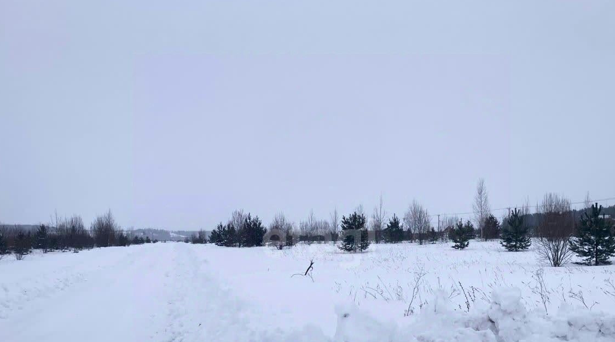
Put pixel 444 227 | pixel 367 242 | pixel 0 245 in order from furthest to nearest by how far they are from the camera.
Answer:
pixel 444 227 > pixel 0 245 > pixel 367 242

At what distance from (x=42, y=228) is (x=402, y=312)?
47.1 metres

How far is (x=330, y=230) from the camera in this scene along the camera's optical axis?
192ft

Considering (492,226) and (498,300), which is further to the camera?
(492,226)

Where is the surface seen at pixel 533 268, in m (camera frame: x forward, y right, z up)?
(13.65, 8.61, -3.71)

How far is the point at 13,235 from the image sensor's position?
44984 millimetres

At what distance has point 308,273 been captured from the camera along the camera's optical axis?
12.7 metres

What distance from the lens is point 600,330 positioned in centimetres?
384

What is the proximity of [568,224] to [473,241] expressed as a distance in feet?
74.1

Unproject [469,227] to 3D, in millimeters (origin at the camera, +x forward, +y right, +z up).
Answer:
(34507, 15449, -5448)

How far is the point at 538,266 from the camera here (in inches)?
574

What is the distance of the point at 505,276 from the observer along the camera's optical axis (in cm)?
1104

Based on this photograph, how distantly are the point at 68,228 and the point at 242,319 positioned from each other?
194 feet

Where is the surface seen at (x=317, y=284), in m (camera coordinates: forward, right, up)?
(10.09, 0.27, -3.13)

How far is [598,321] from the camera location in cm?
386

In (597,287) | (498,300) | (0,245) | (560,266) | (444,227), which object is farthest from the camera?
(444,227)

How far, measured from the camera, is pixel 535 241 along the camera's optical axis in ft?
60.6

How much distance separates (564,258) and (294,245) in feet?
82.9

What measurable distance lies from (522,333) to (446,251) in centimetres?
2308

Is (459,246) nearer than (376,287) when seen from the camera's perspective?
No

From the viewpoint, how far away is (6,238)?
40004 mm

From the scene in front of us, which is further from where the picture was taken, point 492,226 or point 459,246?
point 492,226

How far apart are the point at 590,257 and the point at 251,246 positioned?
28.8 metres
